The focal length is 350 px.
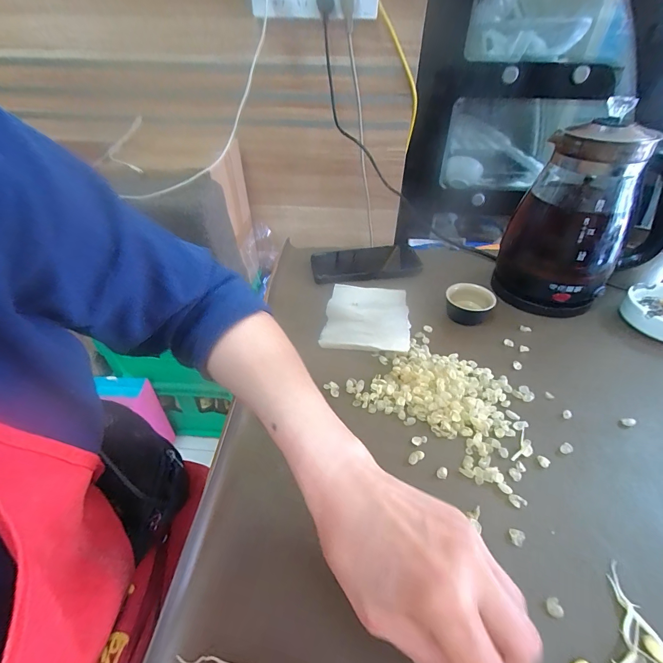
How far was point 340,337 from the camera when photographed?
1.335 ft

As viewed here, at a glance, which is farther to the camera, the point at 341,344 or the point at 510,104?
the point at 510,104

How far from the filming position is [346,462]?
210mm

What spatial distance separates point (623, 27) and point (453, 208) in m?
1.101

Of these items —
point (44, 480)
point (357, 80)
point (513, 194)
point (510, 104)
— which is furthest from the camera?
point (513, 194)

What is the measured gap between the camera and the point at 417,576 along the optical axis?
0.524ft

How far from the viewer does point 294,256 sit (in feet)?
1.905

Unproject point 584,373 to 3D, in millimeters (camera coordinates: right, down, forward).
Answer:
(267, 45, 372)

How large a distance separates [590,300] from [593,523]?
294 mm

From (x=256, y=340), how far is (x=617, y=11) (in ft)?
6.133

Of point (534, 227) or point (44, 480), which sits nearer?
point (44, 480)

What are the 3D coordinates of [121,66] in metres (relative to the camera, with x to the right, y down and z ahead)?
(-0.429, -0.543, 0.720)

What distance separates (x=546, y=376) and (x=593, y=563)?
0.176m

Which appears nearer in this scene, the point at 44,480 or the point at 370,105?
the point at 44,480

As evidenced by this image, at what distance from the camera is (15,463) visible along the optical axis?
17.1 centimetres

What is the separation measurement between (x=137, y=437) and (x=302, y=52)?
2.431 ft

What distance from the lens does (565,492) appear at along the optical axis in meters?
0.284

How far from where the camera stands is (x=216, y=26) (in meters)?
0.651

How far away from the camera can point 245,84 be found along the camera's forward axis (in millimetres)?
680

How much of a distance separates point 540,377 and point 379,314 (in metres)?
0.184

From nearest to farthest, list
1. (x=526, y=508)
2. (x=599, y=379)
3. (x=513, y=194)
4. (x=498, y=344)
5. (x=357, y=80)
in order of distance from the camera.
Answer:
1. (x=526, y=508)
2. (x=599, y=379)
3. (x=498, y=344)
4. (x=357, y=80)
5. (x=513, y=194)

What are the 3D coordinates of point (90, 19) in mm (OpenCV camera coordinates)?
(-472, -610, 688)

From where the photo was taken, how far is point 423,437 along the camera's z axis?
0.318 meters
